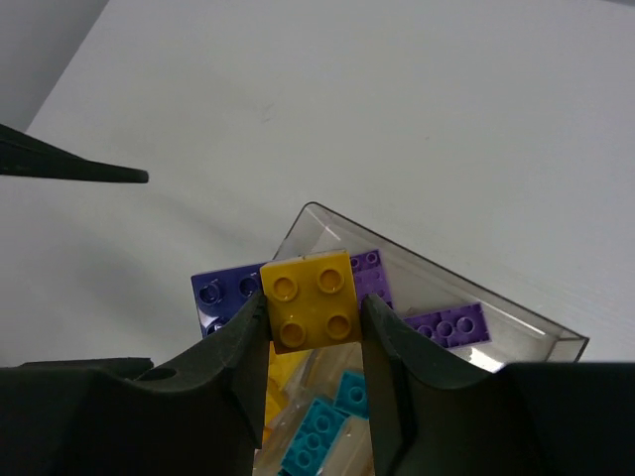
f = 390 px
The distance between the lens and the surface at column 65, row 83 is 22 in.
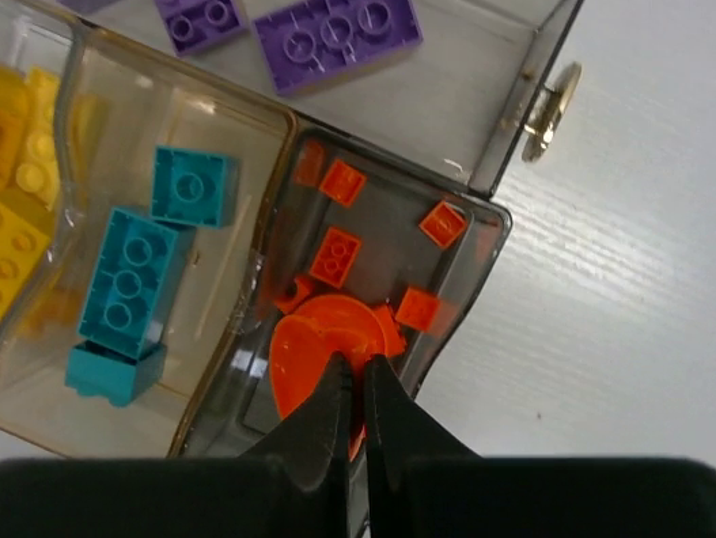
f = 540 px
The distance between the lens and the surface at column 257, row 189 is 10 in.
